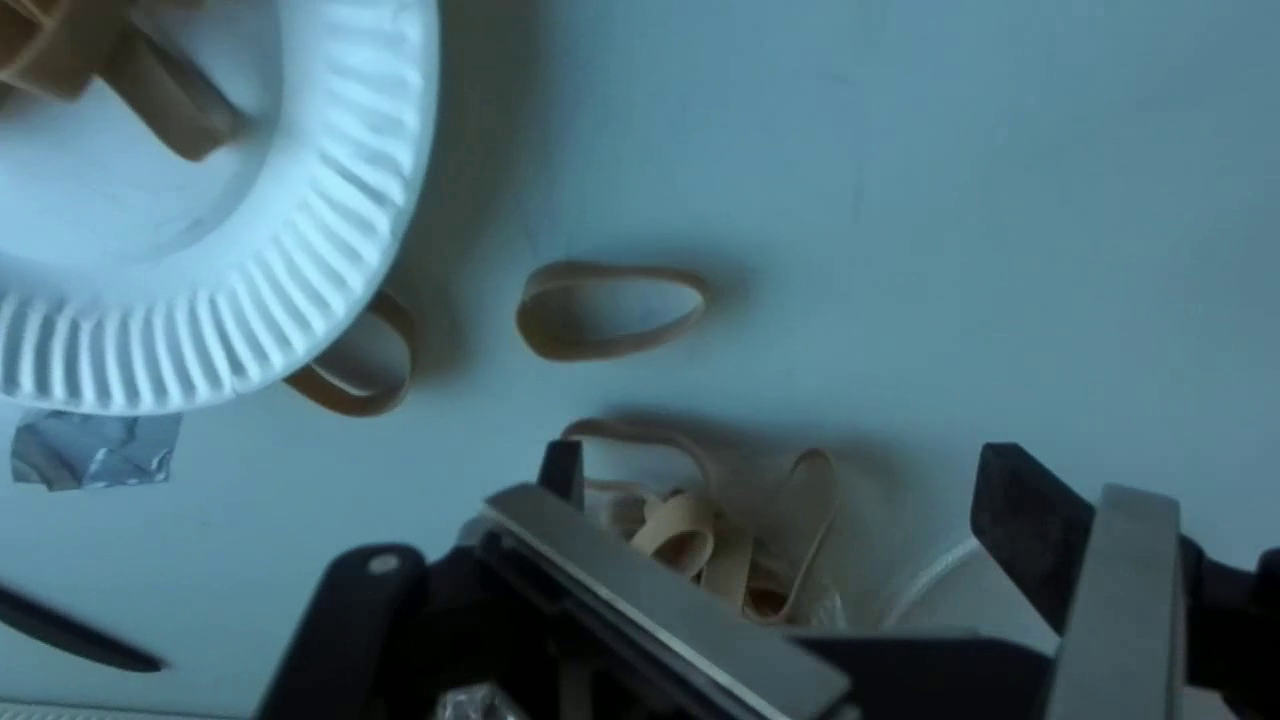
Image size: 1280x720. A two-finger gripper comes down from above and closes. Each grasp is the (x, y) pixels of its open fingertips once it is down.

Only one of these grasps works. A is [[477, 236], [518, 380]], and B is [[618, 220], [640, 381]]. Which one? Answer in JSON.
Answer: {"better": "B", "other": "slips"}

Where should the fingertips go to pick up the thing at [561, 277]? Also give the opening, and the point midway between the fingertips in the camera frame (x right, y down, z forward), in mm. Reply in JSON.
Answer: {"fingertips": [[600, 237], [607, 373]], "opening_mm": 43, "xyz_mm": [-11, -15, 206]}

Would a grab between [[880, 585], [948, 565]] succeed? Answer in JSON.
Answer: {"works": false, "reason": "slips"}

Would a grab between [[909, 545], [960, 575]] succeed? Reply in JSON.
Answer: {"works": true}

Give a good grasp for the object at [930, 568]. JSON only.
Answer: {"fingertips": [[883, 559], [942, 592]]}

